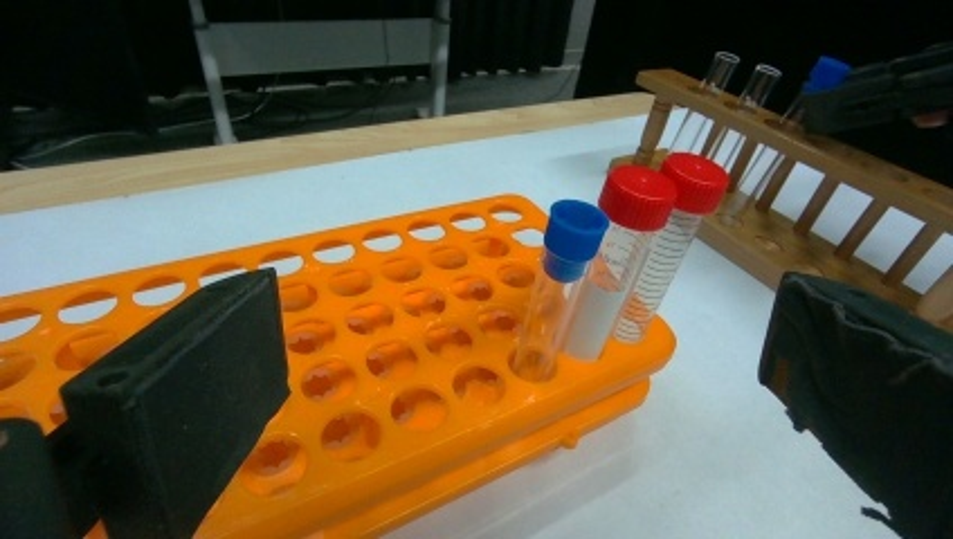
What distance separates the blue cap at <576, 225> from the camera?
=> The depth is 13.1 cm.
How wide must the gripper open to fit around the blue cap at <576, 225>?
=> About 1.5 cm across.
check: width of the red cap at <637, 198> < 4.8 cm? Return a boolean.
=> true
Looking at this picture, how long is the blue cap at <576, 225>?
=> around 2.3 cm
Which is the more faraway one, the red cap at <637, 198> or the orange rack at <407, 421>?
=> The orange rack is further away.
